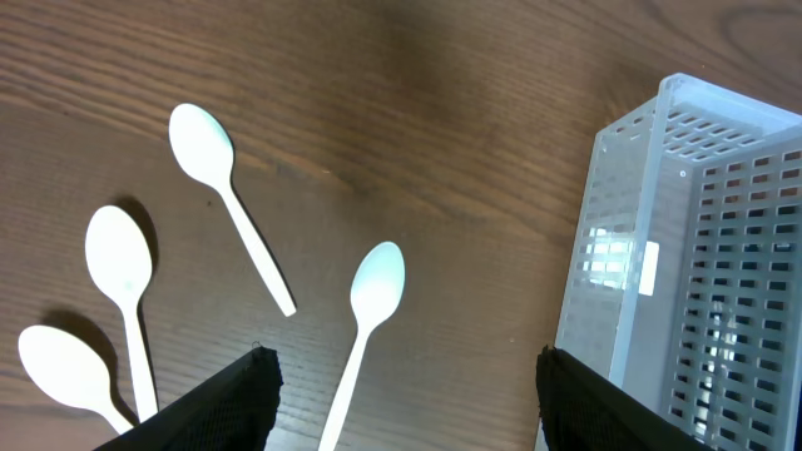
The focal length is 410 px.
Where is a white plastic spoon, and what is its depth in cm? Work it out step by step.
Pixel: (198, 138)
Edges: (178, 106), (295, 310)
Size in the image = √((295 − 178)² + (310 − 106)²) = 235 px
True size ≈ 16.9 cm
Depth = focal length × true size / size in the image = 410 × 16.9 / 235 = 29.5 cm
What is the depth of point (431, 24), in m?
0.330
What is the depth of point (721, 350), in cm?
30.2
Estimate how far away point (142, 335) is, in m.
0.274
